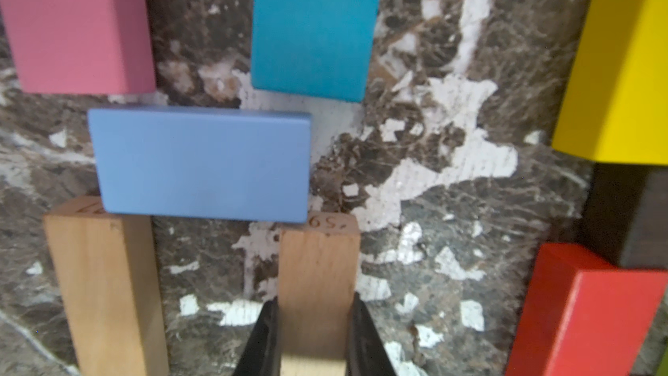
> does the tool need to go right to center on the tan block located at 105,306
no
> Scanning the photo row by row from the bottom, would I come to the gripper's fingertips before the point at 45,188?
yes
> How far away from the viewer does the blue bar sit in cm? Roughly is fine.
7 centimeters
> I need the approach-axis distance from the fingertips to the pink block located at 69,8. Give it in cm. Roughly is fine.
1 centimeter
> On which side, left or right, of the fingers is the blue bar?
left
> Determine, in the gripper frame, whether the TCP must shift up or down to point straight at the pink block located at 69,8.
up
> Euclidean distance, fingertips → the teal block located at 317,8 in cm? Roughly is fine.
9 centimeters
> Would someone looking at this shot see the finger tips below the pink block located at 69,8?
yes
